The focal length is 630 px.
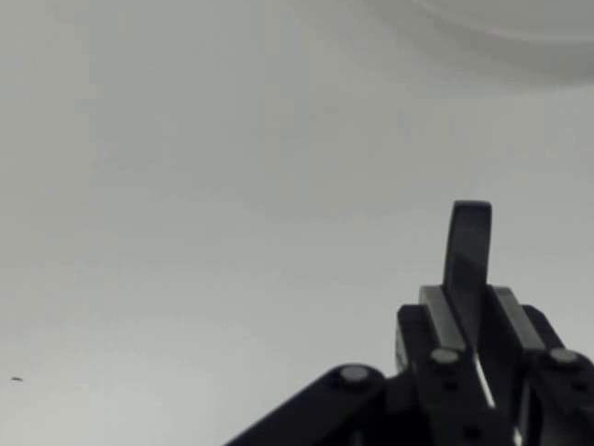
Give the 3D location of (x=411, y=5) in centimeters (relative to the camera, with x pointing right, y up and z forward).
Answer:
(5.2, 9.7, 28.3)

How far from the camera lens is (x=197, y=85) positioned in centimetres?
31.7

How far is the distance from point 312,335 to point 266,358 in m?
0.03

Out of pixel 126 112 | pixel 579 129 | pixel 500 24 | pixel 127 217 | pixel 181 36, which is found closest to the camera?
pixel 500 24

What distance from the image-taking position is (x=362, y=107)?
0.30 meters

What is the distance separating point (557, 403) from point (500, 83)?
0.690ft

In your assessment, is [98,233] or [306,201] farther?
[98,233]

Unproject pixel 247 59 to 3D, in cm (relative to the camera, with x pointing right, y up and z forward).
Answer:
(-2.3, 7.8, 30.7)

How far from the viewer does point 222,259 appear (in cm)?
35.3

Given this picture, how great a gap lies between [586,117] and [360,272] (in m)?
0.14

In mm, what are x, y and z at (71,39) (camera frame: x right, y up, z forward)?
(-109, 90, 322)

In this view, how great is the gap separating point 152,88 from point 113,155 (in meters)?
0.04

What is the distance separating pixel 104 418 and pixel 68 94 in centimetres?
21.3

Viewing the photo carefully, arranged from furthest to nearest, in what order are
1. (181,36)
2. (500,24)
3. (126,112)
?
1. (126,112)
2. (181,36)
3. (500,24)

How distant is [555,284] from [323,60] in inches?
6.51

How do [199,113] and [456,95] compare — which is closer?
[456,95]

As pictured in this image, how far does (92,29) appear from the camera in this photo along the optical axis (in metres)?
0.32

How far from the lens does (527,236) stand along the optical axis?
0.31m

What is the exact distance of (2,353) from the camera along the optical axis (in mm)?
418

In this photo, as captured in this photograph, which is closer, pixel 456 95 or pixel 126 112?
pixel 456 95

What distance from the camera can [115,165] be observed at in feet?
1.13

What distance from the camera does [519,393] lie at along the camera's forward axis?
129 mm

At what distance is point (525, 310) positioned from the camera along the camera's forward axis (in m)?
0.15
